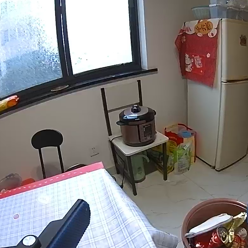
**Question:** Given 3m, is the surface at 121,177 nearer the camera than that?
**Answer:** Yes.

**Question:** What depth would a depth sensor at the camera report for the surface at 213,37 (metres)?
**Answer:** 1.27m.

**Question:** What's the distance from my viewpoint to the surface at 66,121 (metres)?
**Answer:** 1.55m.

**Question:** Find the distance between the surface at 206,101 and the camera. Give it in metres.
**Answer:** 1.55m.

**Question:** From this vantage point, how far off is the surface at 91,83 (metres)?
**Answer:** 1.54m.

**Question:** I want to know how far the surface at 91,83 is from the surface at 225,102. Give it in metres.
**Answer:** 1.08m.

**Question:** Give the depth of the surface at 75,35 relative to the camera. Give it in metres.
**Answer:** 1.49m.

